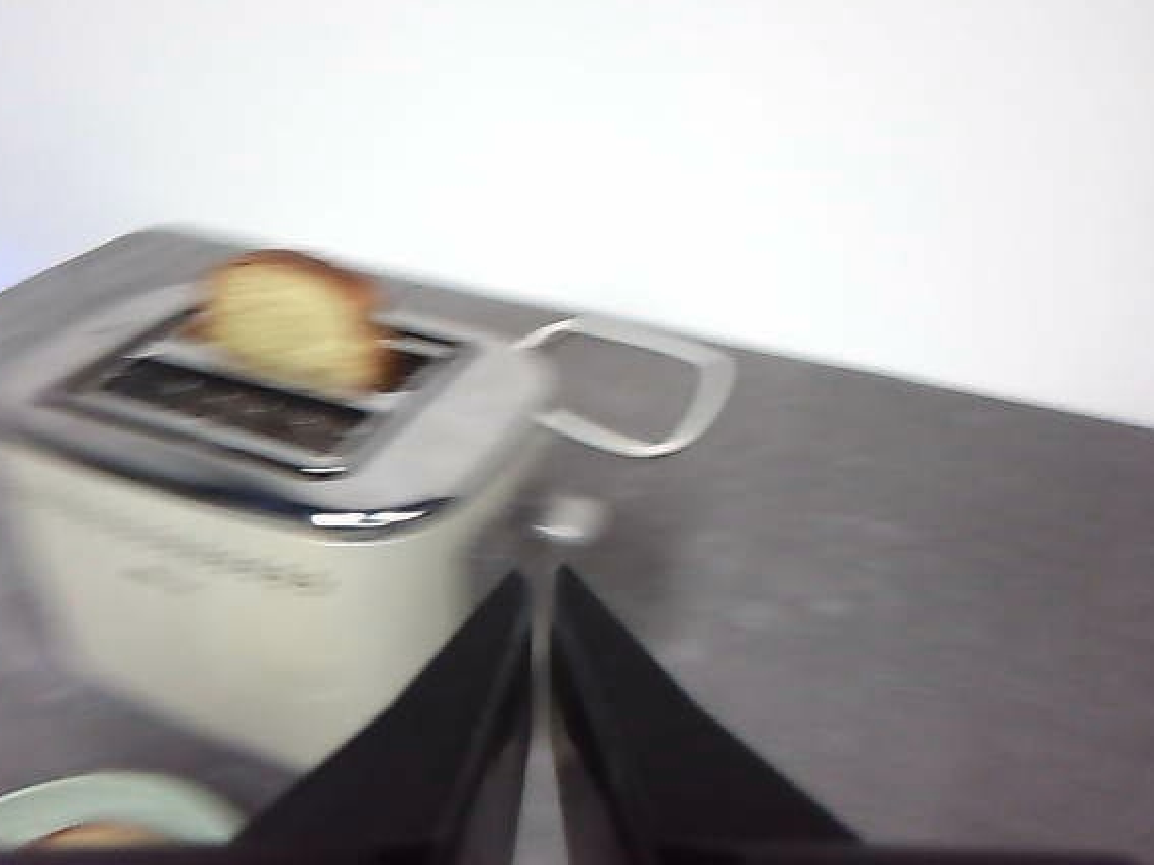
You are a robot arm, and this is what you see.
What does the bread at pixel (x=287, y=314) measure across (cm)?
Roughly 6.1 cm.
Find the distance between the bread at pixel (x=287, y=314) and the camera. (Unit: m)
That's 0.445 m.
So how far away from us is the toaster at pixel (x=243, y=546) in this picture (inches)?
That's 14.3 in.
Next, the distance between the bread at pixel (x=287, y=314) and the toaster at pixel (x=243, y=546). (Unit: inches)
Just about 5.1 in.
